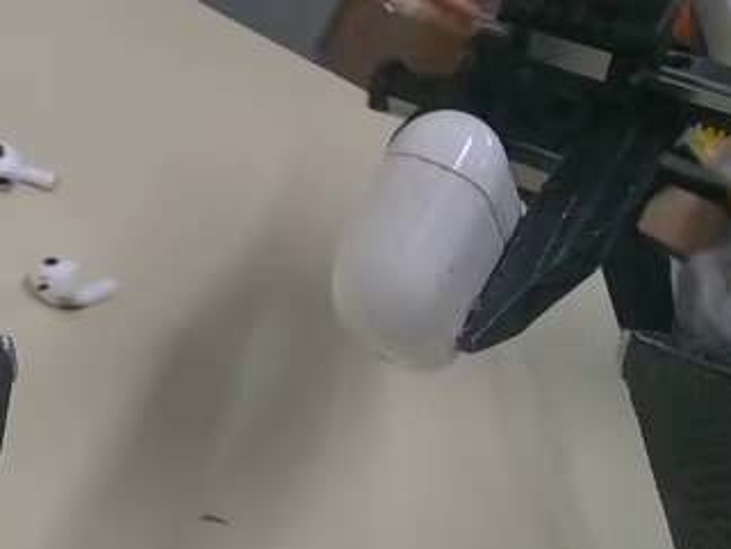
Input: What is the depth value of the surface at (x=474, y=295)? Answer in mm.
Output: Close to 165 mm.
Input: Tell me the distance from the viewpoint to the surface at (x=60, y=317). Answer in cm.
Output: I'd estimate 26.5 cm.
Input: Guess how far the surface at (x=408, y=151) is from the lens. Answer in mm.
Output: It's 174 mm away.
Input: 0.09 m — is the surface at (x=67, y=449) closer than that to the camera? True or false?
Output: False.
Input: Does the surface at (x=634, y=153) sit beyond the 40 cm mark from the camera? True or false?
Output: False.
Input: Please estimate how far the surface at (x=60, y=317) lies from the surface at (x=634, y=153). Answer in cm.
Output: That's roughly 16.7 cm.
